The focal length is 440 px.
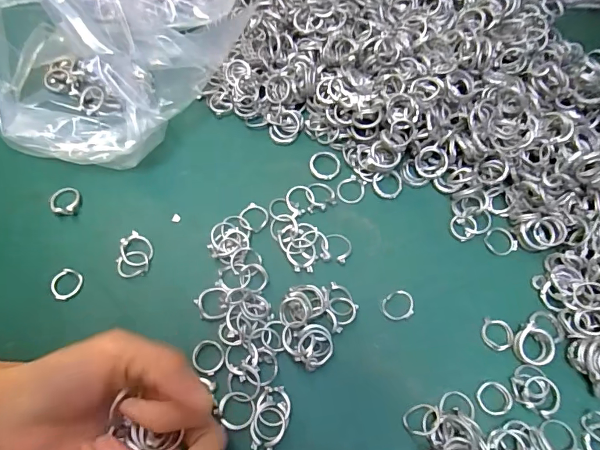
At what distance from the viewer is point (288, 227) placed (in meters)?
0.323

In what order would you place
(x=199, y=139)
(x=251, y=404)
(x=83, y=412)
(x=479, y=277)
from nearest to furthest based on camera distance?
(x=83, y=412) → (x=251, y=404) → (x=479, y=277) → (x=199, y=139)

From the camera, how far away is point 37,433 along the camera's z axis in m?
0.211

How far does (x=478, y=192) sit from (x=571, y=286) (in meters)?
0.089

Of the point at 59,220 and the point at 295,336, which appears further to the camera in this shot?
the point at 59,220

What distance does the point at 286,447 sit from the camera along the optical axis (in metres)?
0.262

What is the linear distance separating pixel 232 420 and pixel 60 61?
0.326 metres

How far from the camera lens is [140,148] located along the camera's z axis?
32.4 cm

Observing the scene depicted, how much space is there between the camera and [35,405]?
8.05 inches

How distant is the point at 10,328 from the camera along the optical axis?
0.289m

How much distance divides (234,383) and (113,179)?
18.2 cm

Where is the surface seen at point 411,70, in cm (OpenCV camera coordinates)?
(8.6, -11.8, 33.9)

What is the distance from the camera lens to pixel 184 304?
11.70 inches

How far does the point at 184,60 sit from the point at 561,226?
316 millimetres

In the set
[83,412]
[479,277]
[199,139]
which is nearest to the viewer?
[83,412]

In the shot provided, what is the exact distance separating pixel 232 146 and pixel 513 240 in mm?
228

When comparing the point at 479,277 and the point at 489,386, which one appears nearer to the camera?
the point at 489,386

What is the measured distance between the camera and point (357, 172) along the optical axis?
0.349 m

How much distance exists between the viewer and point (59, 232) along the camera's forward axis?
325mm

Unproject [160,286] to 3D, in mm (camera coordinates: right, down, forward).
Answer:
(-96, 42, 304)

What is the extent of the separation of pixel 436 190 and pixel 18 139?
0.320 metres

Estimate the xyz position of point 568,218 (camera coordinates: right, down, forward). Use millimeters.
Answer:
(188, -4, 311)
